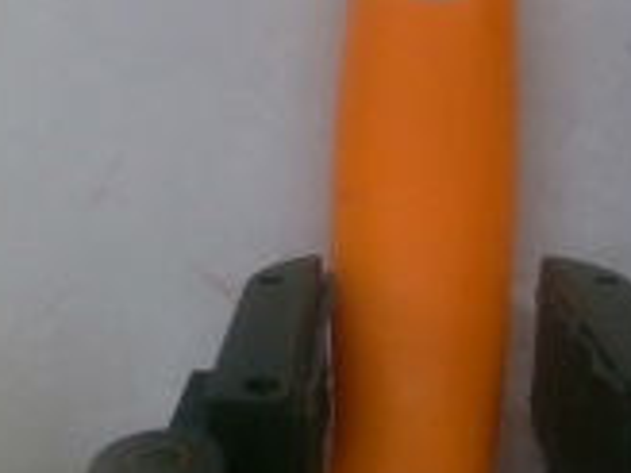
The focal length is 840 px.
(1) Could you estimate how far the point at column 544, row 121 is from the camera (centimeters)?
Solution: Close to 12.6 cm.
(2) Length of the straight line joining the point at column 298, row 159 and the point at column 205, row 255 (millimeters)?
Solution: ~20 mm
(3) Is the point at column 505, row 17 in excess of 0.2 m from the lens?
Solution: no
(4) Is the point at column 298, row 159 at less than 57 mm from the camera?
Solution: no
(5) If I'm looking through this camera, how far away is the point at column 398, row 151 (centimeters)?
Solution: 9.4 cm, roughly.
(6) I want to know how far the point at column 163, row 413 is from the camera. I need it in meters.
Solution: Depth: 0.114 m.
